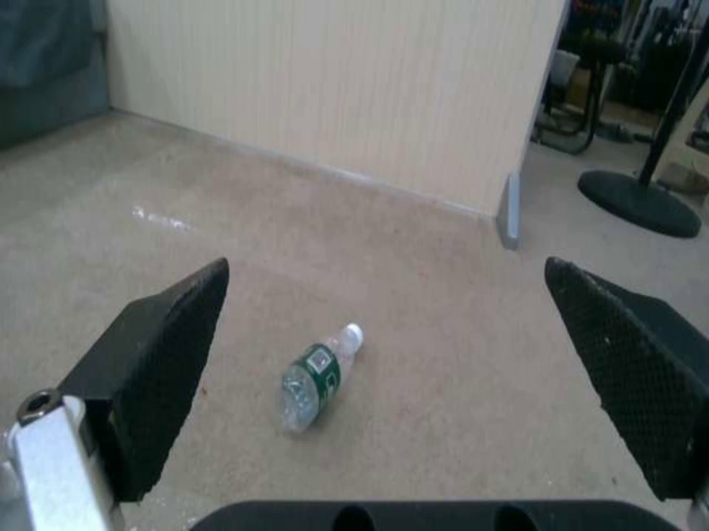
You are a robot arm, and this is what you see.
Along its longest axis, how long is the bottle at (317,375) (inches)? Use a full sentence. Taking its longest dimension, the bottle at (317,375) measures about 6.5 in.
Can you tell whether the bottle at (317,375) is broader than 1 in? yep
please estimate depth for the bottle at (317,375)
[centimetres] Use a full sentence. From the viewpoint of this photo, the bottle at (317,375) is 43.5 cm away.
